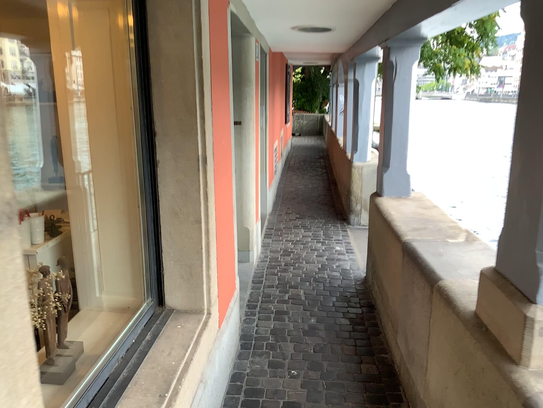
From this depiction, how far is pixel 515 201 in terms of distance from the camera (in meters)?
1.37

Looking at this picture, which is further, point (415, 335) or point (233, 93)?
point (233, 93)

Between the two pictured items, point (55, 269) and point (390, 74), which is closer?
point (55, 269)

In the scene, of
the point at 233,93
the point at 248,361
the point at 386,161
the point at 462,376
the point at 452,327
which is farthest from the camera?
the point at 386,161

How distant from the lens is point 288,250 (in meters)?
4.55

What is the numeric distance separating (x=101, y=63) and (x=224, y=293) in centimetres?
126

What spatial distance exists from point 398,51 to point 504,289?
2.23 metres

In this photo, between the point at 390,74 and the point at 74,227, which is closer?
the point at 74,227

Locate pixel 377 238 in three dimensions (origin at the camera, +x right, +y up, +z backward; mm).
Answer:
(788, -240, -3213)

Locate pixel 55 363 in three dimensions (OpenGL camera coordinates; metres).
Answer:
(-0.77, -0.58, -1.64)

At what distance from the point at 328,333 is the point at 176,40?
202 cm

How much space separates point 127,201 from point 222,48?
86 cm

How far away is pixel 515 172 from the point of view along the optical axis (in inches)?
54.4

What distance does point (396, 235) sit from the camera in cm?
258

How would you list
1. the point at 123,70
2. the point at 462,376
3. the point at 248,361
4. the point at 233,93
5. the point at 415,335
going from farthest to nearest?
the point at 233,93 > the point at 248,361 > the point at 415,335 > the point at 123,70 > the point at 462,376

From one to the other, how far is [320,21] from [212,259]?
243cm

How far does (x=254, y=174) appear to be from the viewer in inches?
164

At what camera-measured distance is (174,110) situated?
1.84 meters

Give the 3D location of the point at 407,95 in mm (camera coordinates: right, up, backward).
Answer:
(1018, 787, -3271)

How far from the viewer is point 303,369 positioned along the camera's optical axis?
2520mm

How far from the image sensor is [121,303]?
2168 millimetres

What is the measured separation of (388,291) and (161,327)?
4.83 ft

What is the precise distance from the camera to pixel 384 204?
326 cm
